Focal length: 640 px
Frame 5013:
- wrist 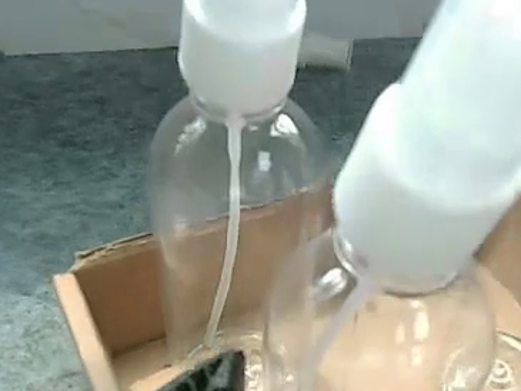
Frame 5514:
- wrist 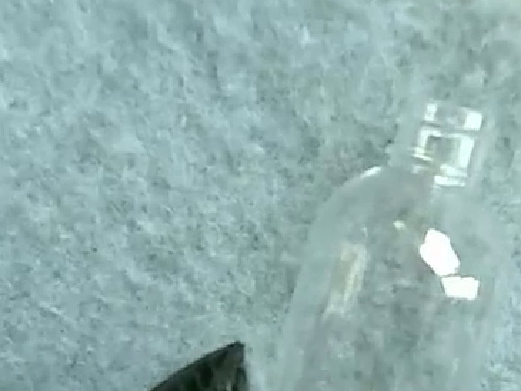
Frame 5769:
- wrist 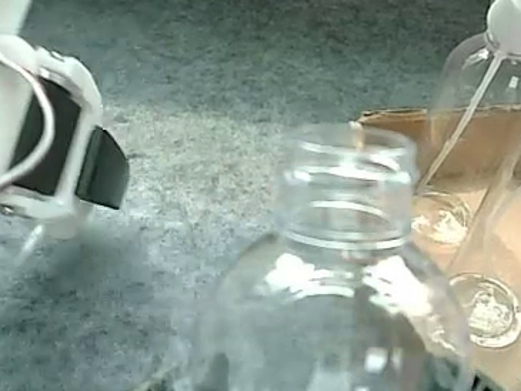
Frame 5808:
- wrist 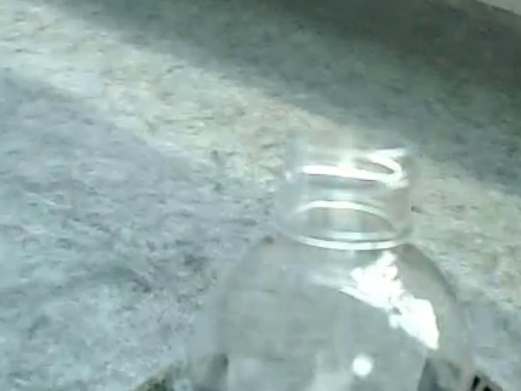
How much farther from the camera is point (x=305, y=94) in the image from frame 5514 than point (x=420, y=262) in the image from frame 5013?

2.2 inches

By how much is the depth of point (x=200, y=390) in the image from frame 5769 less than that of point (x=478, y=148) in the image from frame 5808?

8.3 inches

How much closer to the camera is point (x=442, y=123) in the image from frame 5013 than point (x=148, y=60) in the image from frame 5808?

10.8 inches

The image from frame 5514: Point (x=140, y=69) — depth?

5.6 inches

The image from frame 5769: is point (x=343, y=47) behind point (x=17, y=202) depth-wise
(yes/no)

yes

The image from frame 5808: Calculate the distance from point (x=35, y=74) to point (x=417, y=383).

11.0 inches

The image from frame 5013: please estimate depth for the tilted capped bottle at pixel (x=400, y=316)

3.8 inches

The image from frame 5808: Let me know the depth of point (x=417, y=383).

3.8 inches

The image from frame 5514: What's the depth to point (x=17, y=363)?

6.2 inches

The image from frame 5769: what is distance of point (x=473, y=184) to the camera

12.1 inches

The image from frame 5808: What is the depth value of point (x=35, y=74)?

12.9 inches

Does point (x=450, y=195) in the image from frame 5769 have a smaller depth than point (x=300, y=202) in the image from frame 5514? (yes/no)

no

